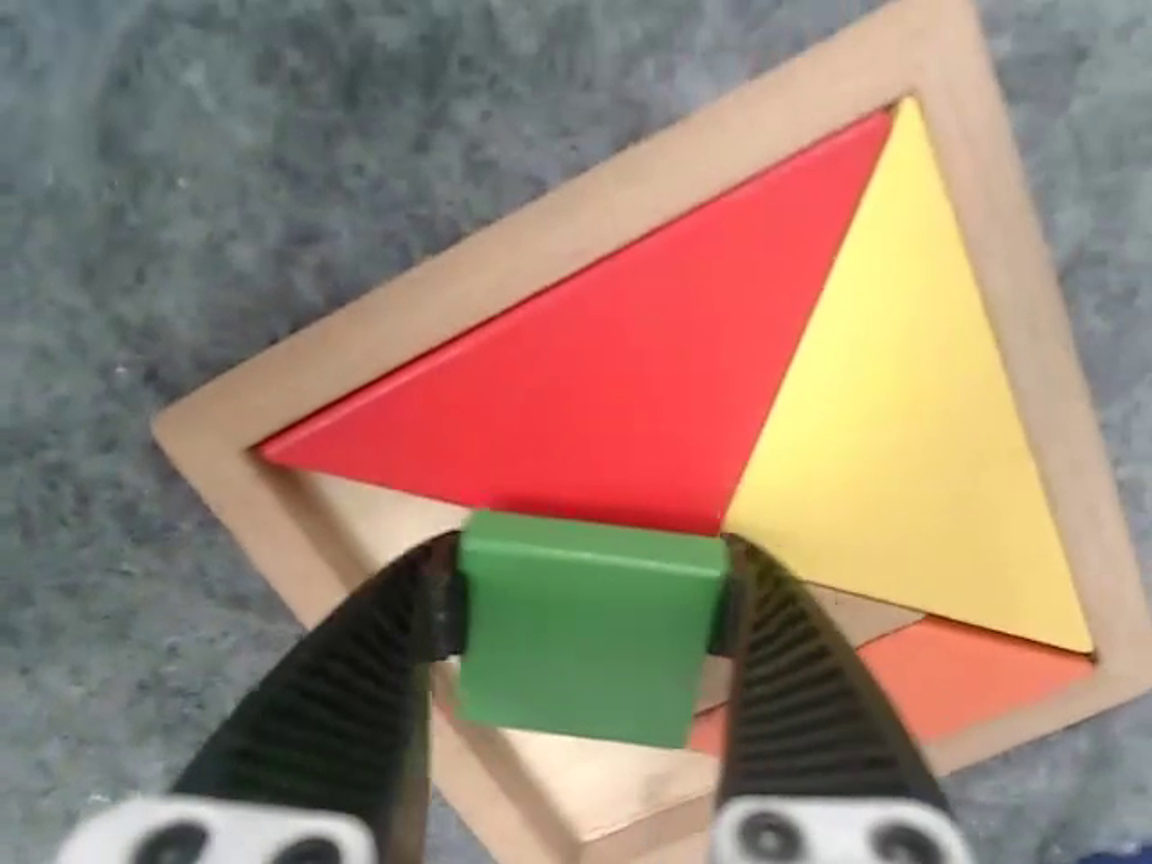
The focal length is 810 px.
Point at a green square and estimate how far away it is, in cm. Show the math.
Location: (589, 616)
Edge pixels: (470, 615), (706, 644)
Size in the image = √((706 − 470)² + (644 − 615)²) = 238 px
Actual size ≈ 3.5 cm
Distance from the camera = focal length × actual size / size in the image = 810 × 3.5 / 238 = 11.9 cm
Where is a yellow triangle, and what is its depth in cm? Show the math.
Location: (890, 481)
Edge pixels: (753, 454), (1005, 372)
Size in the image = √((1005 − 753)² + (454 − 372)²) = 265 px
Actual size ≈ 3.8 cm
Distance from the camera = focal length × actual size / size in the image = 810 × 3.8 / 265 = 11.6 cm
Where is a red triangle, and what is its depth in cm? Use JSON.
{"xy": [614, 396], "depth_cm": 11.6}
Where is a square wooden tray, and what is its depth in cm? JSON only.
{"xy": [537, 796], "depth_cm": 15.1}
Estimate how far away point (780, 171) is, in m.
0.104
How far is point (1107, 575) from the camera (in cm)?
13.0
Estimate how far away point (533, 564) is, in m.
0.113
